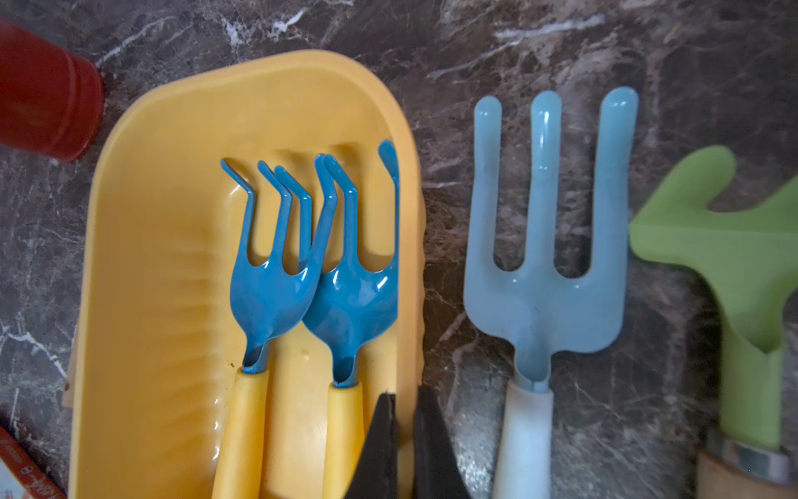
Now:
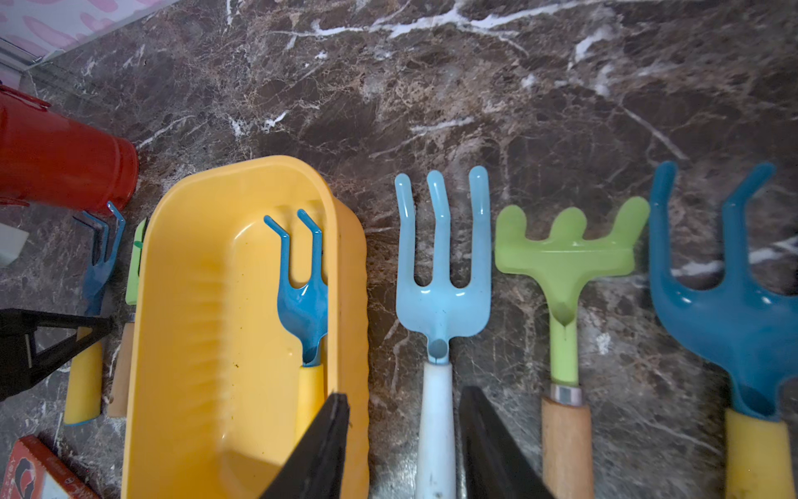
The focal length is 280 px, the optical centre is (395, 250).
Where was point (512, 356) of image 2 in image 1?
[642, 384]
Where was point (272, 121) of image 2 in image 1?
[283, 24]
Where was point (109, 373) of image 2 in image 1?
[69, 349]
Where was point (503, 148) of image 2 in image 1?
[652, 66]
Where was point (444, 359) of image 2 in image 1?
[543, 385]
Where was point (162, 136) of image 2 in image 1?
[133, 45]
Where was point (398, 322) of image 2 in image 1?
[463, 319]
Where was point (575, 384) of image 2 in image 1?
[775, 448]
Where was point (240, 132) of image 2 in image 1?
[237, 40]
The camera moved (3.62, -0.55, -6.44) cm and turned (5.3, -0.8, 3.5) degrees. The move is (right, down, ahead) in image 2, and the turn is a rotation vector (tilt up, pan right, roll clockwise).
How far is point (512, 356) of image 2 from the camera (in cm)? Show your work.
Match in image 1: (642, 384)
Lens distortion: small, but non-square pixels can throw off triangulation
Depth ≈ 17.6 cm
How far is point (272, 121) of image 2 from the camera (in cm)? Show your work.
Match in image 1: (283, 24)
Lens distortion: small, but non-square pixels can throw off triangulation
Depth ≈ 26.8 cm
